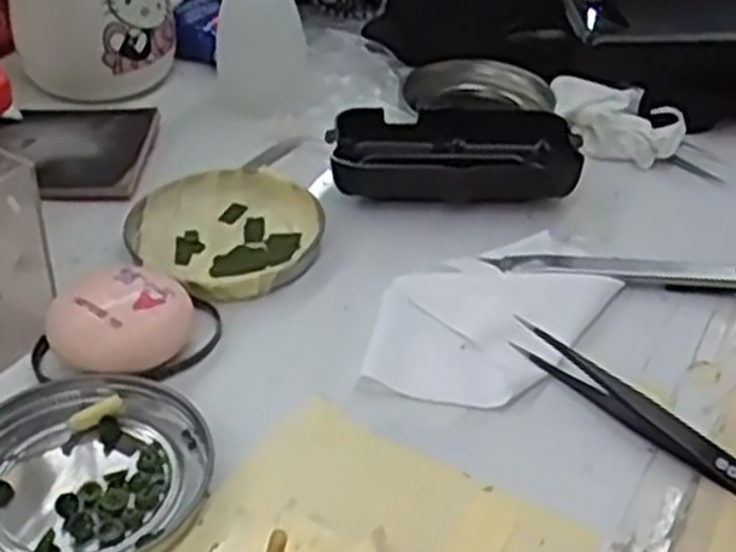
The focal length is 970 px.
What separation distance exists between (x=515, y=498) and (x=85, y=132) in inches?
10.59

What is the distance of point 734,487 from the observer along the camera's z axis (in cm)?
30.7

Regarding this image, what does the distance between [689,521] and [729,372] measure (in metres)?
0.073

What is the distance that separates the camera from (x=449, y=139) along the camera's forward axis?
1.495 ft

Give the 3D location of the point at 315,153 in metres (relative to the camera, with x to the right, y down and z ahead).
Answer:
(-0.025, -0.058, 0.461)

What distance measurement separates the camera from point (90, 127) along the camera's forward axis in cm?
46.5

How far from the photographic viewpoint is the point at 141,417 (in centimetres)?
33.6

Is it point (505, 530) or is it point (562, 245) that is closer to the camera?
point (505, 530)

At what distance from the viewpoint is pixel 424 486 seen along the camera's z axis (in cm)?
31.2

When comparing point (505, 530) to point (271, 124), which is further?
point (271, 124)

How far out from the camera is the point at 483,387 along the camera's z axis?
1.137 feet

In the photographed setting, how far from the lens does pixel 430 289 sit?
1.255 ft

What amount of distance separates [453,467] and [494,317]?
0.238 ft

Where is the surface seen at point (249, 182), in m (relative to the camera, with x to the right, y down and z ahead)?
(-0.052, -0.041, 0.434)

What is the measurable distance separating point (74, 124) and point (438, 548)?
0.281 m

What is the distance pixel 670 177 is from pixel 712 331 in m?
0.111

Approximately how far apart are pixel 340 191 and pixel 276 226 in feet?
0.108

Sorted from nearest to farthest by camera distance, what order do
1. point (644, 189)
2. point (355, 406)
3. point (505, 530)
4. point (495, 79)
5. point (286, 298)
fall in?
point (505, 530) < point (355, 406) < point (286, 298) < point (644, 189) < point (495, 79)

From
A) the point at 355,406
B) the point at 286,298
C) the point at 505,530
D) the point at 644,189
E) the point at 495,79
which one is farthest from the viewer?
the point at 495,79

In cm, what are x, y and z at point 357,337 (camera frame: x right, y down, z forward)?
(-0.4, 2.3, 36.5)

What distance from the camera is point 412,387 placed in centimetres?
34.5

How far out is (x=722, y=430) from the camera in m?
0.333

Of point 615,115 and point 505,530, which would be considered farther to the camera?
point 615,115
